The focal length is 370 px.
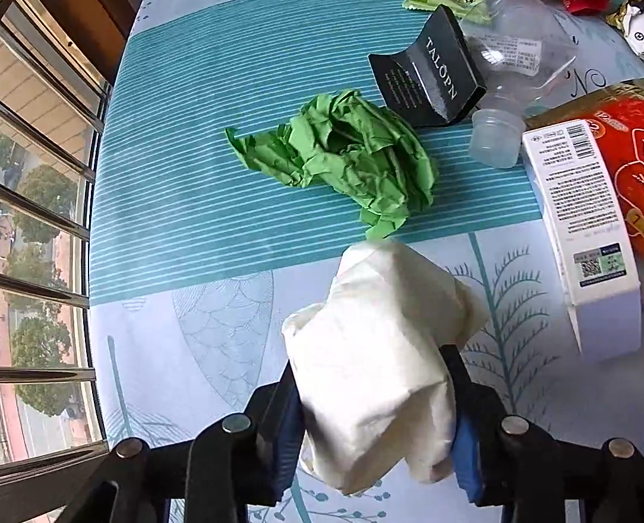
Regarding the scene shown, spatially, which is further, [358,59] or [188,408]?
[358,59]

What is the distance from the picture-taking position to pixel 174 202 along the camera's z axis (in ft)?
0.652

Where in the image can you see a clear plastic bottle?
[514, 70]

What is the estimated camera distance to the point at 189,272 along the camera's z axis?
18.8 cm

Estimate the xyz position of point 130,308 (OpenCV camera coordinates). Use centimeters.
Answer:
(-11.0, 2.7, 18.9)

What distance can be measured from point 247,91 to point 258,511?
0.240 m

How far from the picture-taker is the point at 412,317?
0.295ft

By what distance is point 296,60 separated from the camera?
21.0 centimetres

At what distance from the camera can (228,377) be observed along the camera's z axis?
0.568 feet

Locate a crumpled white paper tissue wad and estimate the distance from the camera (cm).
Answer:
(380, 366), 8.4 cm

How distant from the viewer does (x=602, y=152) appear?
0.156 meters

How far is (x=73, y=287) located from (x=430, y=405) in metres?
0.616

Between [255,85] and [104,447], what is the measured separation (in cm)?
55.9

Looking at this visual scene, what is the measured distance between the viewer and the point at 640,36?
15.5 cm

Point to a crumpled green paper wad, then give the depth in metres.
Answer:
[348, 159], 0.144 metres

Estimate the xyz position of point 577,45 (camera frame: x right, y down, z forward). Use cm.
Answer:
(18.6, -16.7, 19.0)

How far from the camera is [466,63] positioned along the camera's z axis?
0.488 feet

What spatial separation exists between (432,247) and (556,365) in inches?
3.52

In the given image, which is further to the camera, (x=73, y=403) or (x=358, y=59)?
(x=73, y=403)

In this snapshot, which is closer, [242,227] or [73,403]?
[242,227]

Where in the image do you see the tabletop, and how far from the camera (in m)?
[180,337], 0.181 m

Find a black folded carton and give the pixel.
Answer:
(428, 70)
